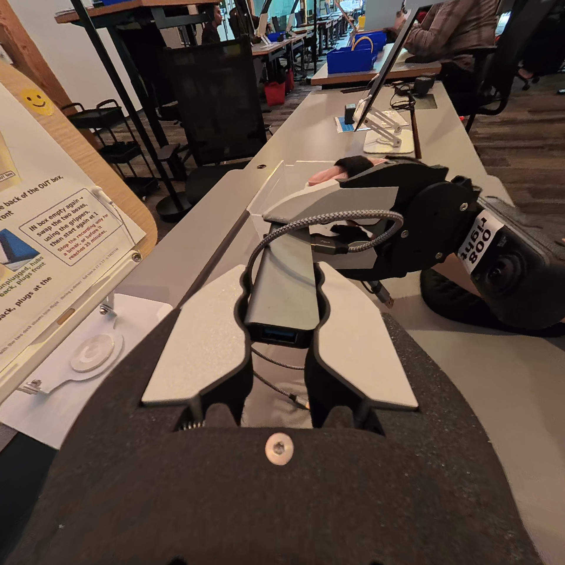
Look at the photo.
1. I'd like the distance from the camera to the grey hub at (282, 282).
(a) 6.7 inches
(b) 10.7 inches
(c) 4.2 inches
c
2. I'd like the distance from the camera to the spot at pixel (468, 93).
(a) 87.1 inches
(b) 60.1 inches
b
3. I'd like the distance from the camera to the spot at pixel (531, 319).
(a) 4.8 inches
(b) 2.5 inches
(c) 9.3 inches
a
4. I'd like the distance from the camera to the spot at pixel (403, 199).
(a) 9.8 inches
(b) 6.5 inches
b
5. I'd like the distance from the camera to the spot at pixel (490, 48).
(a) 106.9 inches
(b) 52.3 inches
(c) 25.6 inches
b
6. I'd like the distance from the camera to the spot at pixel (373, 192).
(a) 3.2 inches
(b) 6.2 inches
b
